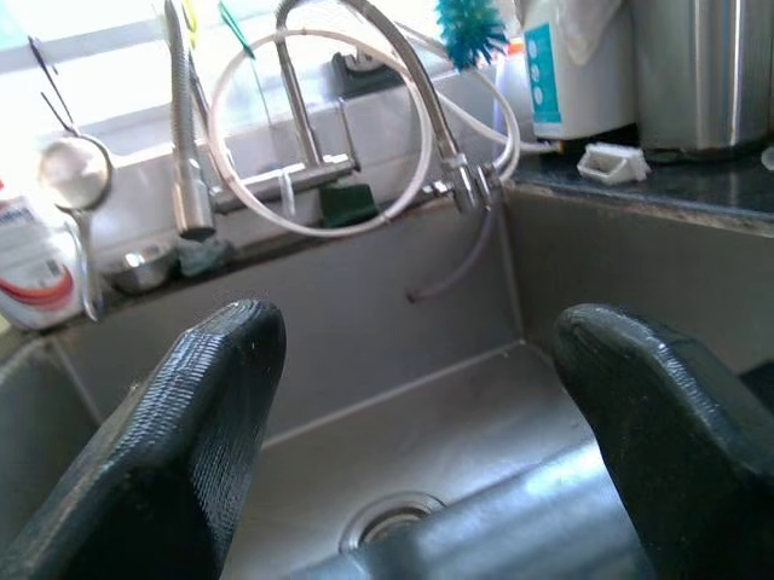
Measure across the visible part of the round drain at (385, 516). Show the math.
True size ≈ 9.0 cm
Opposite edges: (340, 540), (428, 495)
Apparent size = √((428 − 340)² + (540 − 495)²) = 99 px
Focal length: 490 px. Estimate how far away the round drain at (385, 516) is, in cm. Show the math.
Depth = focal length × true size ÷ apparent size = 490 × 9.0 ÷ 99 = 44.5 cm
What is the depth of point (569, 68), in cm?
47.0
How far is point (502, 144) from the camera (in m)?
0.523
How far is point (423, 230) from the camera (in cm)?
55.2
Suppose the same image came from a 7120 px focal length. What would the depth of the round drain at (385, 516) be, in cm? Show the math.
Depth = focal length × true size ÷ apparent size = 7120 × 9.0 ÷ 99 = 647.3 cm
